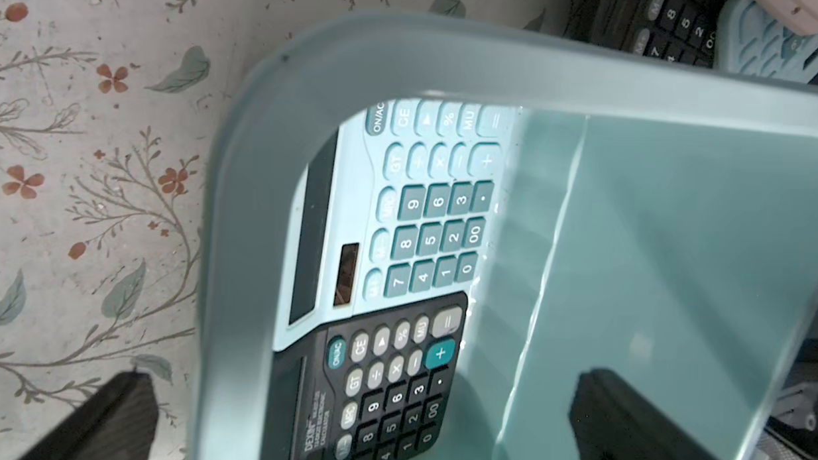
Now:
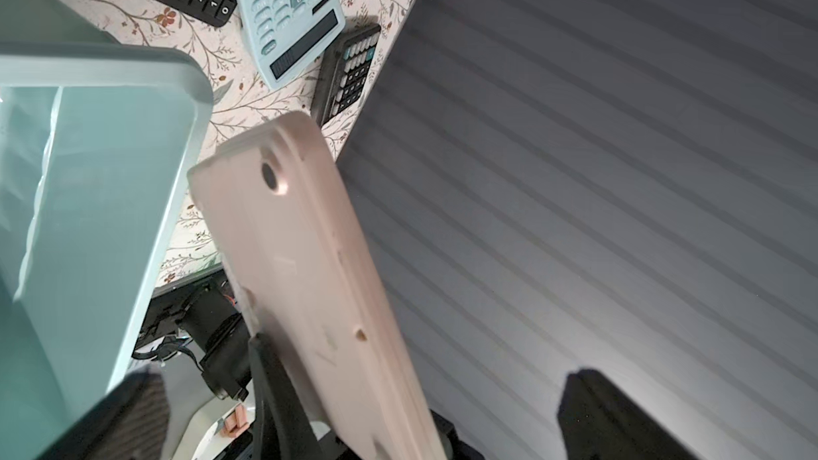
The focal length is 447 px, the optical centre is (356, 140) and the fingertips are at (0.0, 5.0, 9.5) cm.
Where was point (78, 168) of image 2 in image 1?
[575, 290]
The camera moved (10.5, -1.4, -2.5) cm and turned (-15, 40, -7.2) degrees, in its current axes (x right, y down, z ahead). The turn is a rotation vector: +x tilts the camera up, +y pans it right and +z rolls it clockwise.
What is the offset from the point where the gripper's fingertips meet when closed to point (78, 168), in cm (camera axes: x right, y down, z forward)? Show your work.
Match in image 1: (575, 290)
Lens distortion: small
With the camera's turn undone = (575, 290) rotated by (15, -40, 7.2) degrees = (231, 162)
Parallax in x = 231 − 78 = 153 px
Pixels from centre = 231 − 356 = -125 px
Depth = (focal length × move right − pixels from centre × move ahead) / parallax = (447 × 10.5 − (-125) × (-2.5)) / 153 = (4693.5 − 312.5) / 153 = 4381 / 153 = 28.6 cm
Right of the camera = (x − centre x) × depth / focal length = (78 − 356) × 28.6 / 447 = -17.8 cm
Down from the camera = (y − centre y) × depth / focal length = (168 − 140) × 28.6 / 447 = 1.8 cm
Offset = (right, down, depth) − fingertips = (-17.8, 1.8, 28.6) − (0.0, 5.0, 9.5) = (-17.8, -3.2, 19.1) cm
If I closed now, would that point be between the fingertips? no
